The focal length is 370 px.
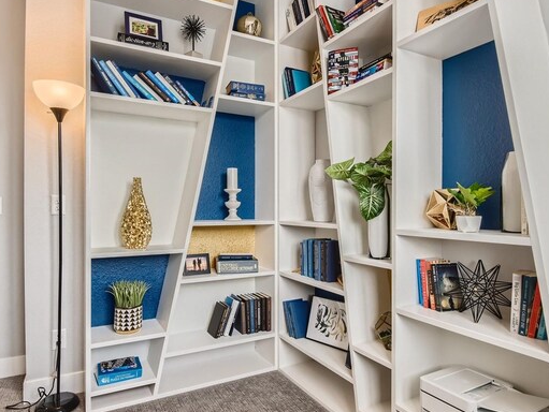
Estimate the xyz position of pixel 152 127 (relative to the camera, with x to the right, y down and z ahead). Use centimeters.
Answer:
(-77, -49, 226)

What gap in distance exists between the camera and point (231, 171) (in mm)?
2399

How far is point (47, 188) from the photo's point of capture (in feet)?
6.63

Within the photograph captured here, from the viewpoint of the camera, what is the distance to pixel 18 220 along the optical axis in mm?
2197

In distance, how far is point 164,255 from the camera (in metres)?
2.33

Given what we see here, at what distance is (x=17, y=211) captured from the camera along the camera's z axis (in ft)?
7.20

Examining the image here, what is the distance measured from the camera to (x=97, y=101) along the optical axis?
6.19 ft

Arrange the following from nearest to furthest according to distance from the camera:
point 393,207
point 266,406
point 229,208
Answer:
1. point 393,207
2. point 266,406
3. point 229,208

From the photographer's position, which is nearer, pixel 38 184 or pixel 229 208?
pixel 38 184

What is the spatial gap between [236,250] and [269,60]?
51.3 inches

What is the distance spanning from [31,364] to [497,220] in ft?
7.95

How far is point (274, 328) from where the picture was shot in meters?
2.39

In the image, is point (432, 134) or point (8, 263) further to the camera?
point (8, 263)

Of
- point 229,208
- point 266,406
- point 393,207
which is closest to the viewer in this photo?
point 393,207

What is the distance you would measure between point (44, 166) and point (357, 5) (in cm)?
187

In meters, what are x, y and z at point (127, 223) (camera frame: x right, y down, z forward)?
(-0.83, 0.10, 2.03)

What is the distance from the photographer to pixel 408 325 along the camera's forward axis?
1573 millimetres

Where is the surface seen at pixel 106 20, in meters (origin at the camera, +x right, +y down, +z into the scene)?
(-1.00, -1.10, 2.13)

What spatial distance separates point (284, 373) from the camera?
7.56ft

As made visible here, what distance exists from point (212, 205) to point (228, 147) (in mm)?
413

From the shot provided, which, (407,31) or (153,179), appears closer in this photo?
(407,31)

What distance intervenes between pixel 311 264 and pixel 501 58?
1403mm

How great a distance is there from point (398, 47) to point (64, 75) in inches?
69.7
